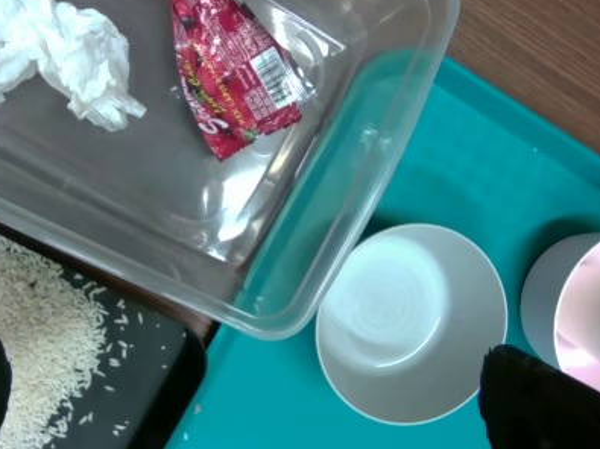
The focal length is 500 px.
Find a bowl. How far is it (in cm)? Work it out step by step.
Position in the image: (413, 308)
Edge pixels: (364, 415), (457, 234)
Size in the image = √((457 - 364)² + (415 - 234)²) = 203 px
True size ≈ 12.3 cm
Depth = focal length · true size / size in the image = 500 · 12.3 / 203 = 30.3 cm
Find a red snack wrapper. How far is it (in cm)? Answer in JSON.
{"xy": [243, 85], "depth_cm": 28.2}
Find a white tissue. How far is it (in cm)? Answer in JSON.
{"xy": [31, 35], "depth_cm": 23.7}
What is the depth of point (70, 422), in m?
0.305
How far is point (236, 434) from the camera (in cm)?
32.2
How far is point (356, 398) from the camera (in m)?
0.300
